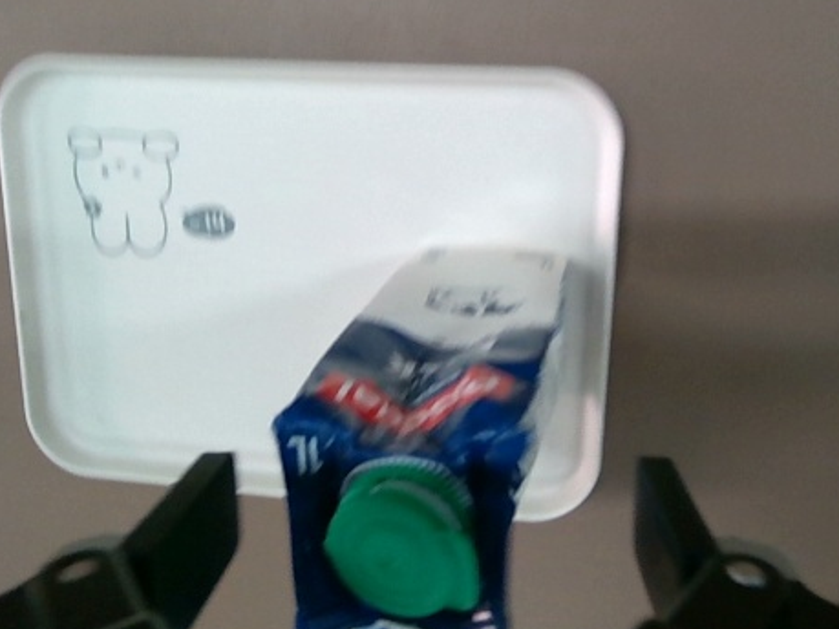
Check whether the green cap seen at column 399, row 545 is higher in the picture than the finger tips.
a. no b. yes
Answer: a. no
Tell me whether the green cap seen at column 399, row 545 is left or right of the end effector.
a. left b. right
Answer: a. left
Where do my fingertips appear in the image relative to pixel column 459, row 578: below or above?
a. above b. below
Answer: a. above
